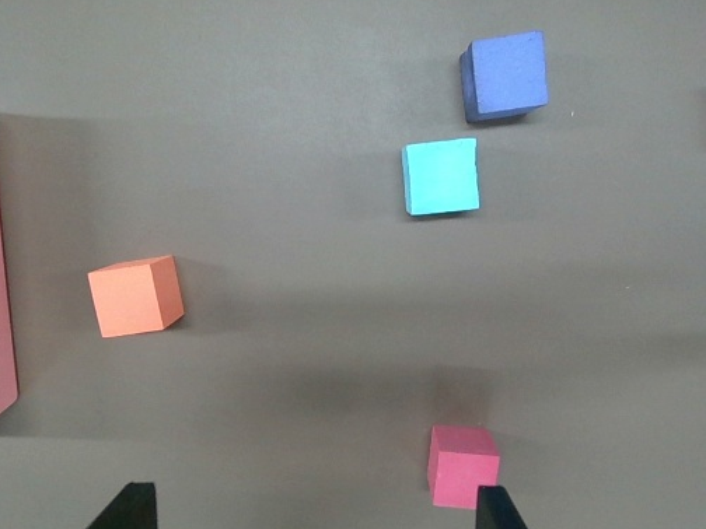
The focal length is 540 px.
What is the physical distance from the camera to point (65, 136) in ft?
1.739

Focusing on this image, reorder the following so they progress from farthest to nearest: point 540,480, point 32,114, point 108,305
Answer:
1. point 540,480
2. point 32,114
3. point 108,305

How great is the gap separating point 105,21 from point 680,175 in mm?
560

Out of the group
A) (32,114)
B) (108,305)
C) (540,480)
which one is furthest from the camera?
(540,480)

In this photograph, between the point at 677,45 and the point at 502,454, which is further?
the point at 502,454

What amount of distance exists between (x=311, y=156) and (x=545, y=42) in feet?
0.784

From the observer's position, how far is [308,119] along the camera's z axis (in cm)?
52.1

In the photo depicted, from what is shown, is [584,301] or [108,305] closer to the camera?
[108,305]

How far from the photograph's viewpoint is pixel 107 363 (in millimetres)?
562

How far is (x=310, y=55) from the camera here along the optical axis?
0.513 meters

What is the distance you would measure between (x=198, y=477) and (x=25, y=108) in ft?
1.355

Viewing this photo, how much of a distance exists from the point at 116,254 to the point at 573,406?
0.492 m

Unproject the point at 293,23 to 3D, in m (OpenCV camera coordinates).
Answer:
(-0.055, -0.222, 0.510)

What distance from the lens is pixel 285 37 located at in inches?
20.13

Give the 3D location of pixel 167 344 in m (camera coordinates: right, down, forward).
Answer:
(-0.192, 0.084, 0.557)

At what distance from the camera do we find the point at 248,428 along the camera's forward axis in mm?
568

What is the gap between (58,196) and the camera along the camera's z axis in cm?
53.9

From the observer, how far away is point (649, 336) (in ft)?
1.777

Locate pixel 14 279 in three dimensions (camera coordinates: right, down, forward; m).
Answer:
(-0.347, 0.015, 0.552)

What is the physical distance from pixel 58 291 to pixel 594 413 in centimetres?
56.8

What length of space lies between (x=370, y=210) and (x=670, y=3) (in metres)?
0.327

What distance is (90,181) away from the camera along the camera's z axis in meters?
0.535
